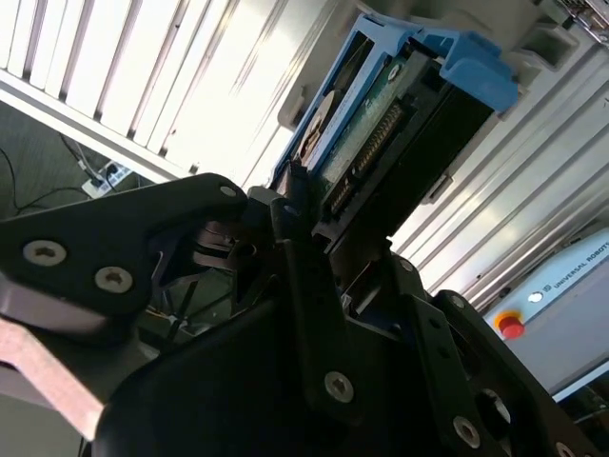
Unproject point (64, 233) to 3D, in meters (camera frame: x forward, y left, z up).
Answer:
(0.072, 0.046, -0.001)

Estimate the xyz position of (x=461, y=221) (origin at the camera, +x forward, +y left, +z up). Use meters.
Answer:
(0.477, -0.200, 0.007)

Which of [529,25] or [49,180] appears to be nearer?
[529,25]

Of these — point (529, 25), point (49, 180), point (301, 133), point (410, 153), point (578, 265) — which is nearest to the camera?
point (410, 153)

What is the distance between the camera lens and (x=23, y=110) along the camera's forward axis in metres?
0.423

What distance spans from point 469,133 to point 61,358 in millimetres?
109

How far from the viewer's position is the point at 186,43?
1.254 ft

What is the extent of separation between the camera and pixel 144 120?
0.427 m

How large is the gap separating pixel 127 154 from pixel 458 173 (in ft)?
1.290

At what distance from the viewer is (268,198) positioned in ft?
0.404

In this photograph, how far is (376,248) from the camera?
12.8 cm

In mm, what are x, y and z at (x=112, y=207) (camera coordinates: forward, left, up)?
(84, 42, 4)

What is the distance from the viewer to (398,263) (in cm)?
12.7

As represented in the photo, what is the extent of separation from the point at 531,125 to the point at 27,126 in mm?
1535

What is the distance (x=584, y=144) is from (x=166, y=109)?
18.49 inches

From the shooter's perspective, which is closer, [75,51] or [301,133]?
[301,133]

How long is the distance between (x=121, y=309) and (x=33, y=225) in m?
0.025

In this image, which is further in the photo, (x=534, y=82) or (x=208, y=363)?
(x=534, y=82)

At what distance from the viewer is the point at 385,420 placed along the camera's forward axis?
0.071 metres

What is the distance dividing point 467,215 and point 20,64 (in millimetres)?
538

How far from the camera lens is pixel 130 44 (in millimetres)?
385

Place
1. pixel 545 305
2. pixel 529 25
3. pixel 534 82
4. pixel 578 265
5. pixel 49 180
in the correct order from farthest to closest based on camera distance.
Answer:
pixel 49 180 → pixel 545 305 → pixel 578 265 → pixel 534 82 → pixel 529 25

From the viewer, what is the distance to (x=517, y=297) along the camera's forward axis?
1.601 ft
